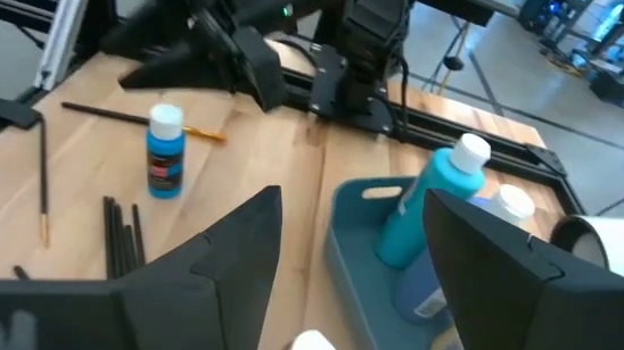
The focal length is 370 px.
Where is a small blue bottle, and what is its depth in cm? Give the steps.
Position in the image: (165, 134)
Opposite edges: (147, 151), (183, 151)
Size in the image = 183 - 147 = 36 px
Actual size ≈ 3.0 cm
Distance = focal length * actual size / size in the image = 370 * 3.0 / 36 = 30.8 cm
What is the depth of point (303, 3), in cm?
29.7
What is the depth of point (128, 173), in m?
0.376
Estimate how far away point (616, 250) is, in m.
0.315
